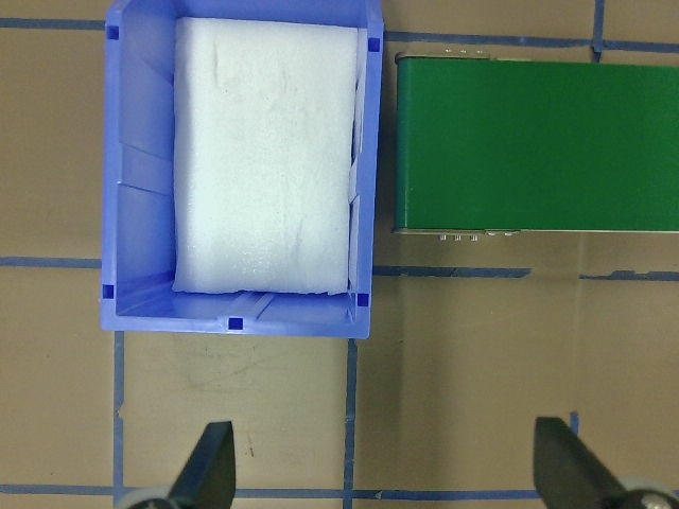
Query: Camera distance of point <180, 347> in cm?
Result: 51.9
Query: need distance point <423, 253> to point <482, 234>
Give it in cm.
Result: 6.3
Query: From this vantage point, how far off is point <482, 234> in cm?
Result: 51.2
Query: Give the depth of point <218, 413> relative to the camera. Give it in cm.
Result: 52.8
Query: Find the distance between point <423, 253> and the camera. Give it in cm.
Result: 51.7
